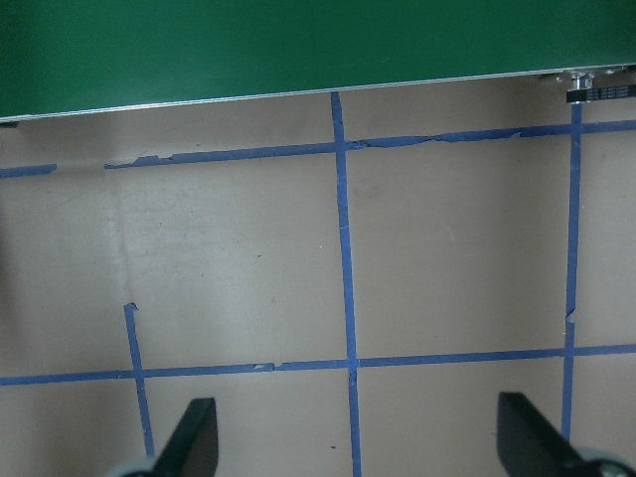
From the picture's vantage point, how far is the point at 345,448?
0.539 m

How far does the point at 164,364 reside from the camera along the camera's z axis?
0.527 m

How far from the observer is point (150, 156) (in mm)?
482

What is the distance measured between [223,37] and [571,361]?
1.606 ft

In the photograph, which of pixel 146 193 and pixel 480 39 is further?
pixel 146 193

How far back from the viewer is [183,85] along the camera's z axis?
0.394m

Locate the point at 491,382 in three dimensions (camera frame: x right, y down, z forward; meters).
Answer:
(0.191, 0.163, 0.518)

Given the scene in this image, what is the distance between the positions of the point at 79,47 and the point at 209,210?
18.8cm

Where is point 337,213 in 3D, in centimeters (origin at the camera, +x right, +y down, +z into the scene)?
(1.6, -2.6, 48.8)

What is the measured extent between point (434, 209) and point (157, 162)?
0.296 m

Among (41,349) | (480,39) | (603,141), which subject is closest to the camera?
(480,39)

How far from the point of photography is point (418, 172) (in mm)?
477

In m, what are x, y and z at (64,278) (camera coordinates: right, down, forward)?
(-0.287, 0.046, 0.511)

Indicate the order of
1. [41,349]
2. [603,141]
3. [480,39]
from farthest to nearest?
[41,349] > [603,141] > [480,39]

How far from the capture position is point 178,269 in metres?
0.505

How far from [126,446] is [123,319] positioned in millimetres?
161

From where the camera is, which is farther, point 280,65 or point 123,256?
point 123,256

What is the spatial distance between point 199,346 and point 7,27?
13.98 inches

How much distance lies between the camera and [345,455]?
0.541 meters

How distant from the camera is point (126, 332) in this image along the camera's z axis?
0.521 metres

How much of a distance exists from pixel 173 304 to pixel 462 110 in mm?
372

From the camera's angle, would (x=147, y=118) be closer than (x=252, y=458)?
Yes

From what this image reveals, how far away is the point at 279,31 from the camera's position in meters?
0.384
